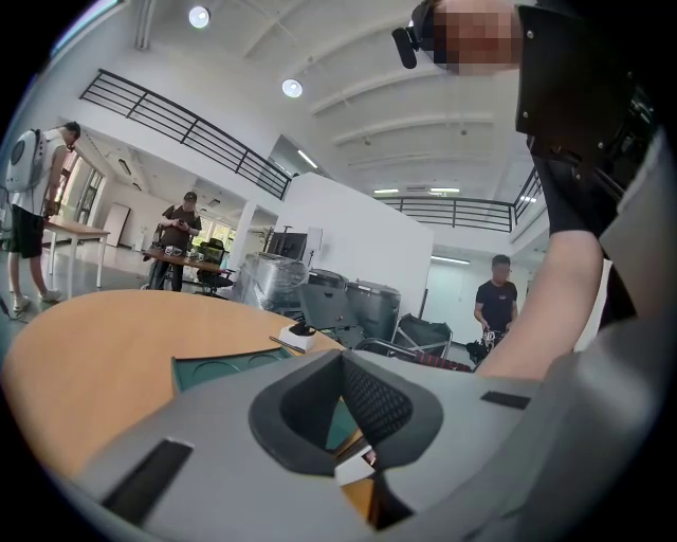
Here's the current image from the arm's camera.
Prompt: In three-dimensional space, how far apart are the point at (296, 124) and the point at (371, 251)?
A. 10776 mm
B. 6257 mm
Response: B

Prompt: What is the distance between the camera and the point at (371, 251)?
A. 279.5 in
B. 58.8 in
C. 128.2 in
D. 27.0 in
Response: C

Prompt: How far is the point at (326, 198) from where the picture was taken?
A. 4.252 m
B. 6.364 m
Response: A

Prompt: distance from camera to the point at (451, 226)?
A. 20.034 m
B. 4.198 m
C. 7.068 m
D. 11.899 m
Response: B

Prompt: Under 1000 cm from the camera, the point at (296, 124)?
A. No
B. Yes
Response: B

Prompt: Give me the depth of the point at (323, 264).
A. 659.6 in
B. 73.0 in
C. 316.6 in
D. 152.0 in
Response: D

